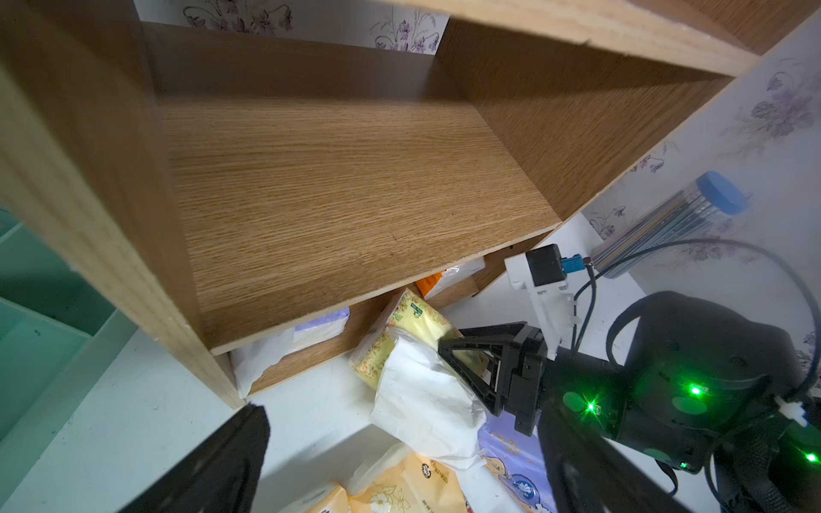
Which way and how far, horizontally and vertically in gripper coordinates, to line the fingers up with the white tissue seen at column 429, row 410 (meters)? You'd move 0.022 m right and 0.155 m down.
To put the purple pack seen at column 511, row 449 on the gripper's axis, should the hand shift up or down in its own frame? It's down.
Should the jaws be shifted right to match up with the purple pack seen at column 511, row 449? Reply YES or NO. YES.
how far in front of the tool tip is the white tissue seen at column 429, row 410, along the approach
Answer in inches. 4.5 in more.
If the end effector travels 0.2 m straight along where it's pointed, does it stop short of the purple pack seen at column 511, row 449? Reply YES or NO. NO.
